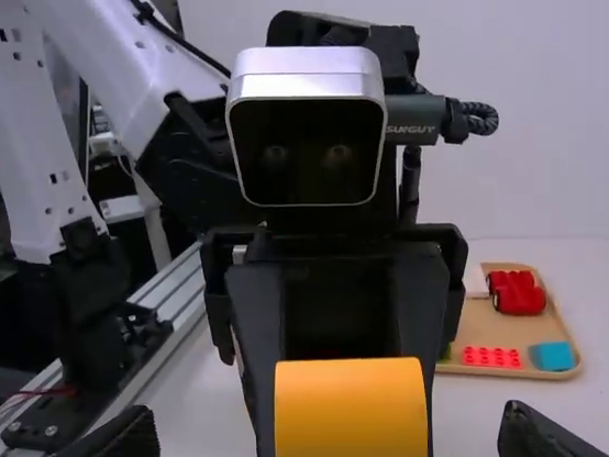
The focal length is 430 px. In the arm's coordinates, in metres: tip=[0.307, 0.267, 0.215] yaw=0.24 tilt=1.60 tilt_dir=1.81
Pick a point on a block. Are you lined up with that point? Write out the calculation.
Block: pixel (352, 430)
Where the gripper would land if lowered straight down: below the image
Gap right in the image ≈ 0.006 m
Gap up in the image ≈ -0.007 m (measured in the arm's xy plane; from this camera angle, the point appears above the landing spot)
Image right, in the arm's axes = (cos(yaw), sin(yaw)) = (cos(0.24), sin(0.24)) = (0.971, 0.238)
Image up, in the arm's axes = (-sin(yaw), cos(yaw)) = (-0.238, 0.971)
Move = gap right × image right + gap up × image up = 0.006 × (0.971, 0.238) + (-0.007) × (-0.238, 0.971) = (0.007, -0.005) m
Goal = tip + move = (0.307, 0.267) + (0.007, -0.005) = (0.314, 0.262) m
Distance to move = √(0.007² + (-0.005)²) = 0.009 m
Lined up (within 0.02 m)? 0.009 < 0.02, so yes
